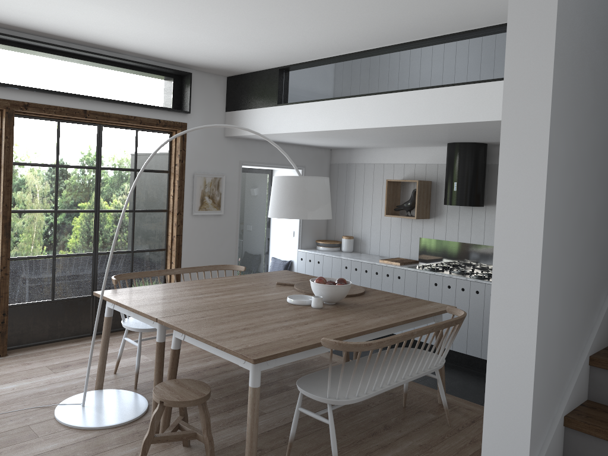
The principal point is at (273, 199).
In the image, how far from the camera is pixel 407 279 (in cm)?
585

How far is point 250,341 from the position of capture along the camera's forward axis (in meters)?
2.89

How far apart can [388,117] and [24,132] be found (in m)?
3.26

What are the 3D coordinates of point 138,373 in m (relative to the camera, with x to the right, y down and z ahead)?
(-1.04, 1.34, 4.05)

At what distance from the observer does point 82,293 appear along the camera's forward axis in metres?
5.23

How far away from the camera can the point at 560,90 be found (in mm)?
1921

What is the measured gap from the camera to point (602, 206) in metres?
2.34

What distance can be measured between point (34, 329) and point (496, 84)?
451 cm

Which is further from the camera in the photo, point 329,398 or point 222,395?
point 222,395

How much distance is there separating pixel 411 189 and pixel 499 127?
232 centimetres

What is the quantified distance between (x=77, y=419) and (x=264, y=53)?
340cm

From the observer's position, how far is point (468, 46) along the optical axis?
4.04m

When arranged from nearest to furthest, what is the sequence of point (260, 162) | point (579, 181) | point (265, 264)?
point (579, 181), point (260, 162), point (265, 264)

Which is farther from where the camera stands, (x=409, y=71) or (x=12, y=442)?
(x=409, y=71)

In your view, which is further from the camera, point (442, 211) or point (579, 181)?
point (442, 211)

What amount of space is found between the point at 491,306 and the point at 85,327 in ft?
14.2

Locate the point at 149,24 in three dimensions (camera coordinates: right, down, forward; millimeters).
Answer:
(-990, -1394, 4158)

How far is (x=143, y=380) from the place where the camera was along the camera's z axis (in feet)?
13.9

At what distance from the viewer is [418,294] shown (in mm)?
5741

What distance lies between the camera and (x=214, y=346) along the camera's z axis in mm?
2848

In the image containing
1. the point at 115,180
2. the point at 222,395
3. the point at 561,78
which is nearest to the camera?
the point at 561,78

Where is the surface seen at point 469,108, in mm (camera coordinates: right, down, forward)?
(1473, -684, 3945)

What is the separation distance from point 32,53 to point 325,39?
2648 millimetres
